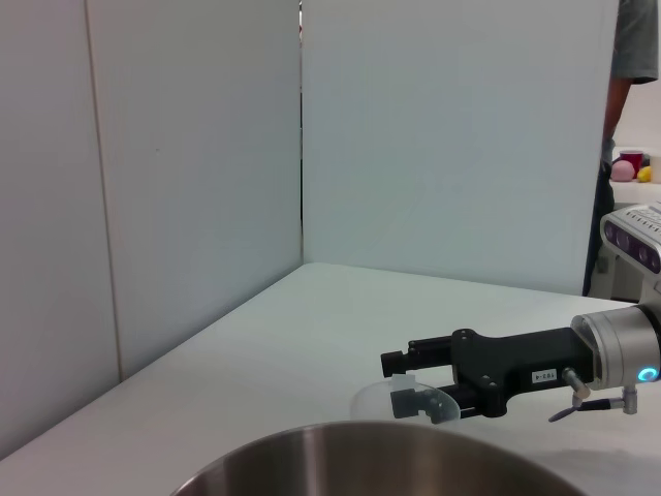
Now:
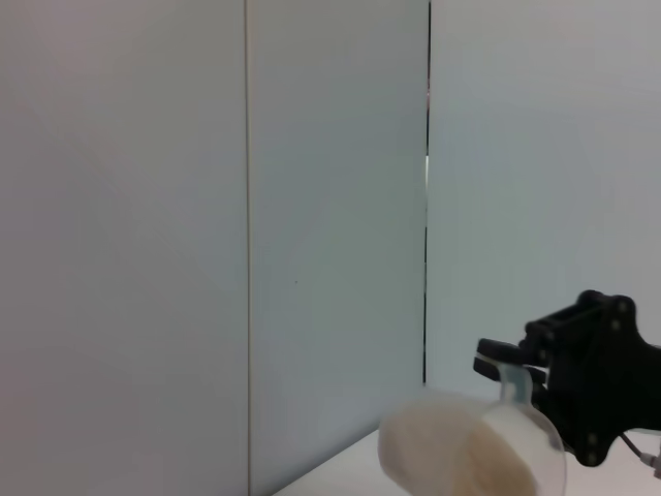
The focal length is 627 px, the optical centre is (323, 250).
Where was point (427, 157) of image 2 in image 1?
[300, 11]
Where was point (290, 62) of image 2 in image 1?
out of view
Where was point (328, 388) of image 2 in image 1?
[201, 260]
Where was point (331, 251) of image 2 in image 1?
[195, 116]
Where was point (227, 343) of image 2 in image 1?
[80, 218]
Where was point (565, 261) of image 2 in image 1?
[437, 125]
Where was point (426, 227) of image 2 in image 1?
[301, 90]
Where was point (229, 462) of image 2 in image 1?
[94, 340]
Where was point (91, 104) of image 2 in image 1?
out of view
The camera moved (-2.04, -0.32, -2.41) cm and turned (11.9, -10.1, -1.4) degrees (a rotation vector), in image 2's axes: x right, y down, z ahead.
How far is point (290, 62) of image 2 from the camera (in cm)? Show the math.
Same point in image 1: out of view, so can't triangulate
Depth ≈ 63.5 cm
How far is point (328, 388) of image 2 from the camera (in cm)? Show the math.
Same point in image 1: (201, 260)
Lens distortion: small
With the camera's turn undone = (201, 260) rotated by (-11.9, 10.1, 1.4) degrees = (310, 390)
Parallax in x = 310 − 328 = -18 px
Pixels from centre = 310 − 323 = -13 px
Depth = (focal length × move right − pixels from centre × move ahead) / parallax = (627 × (-2.04) − (-13) × (-2.41)) / (-18) = (-1279.08 − 31.33) / (-18) = -1310.41 / (-18) = 72.8 cm
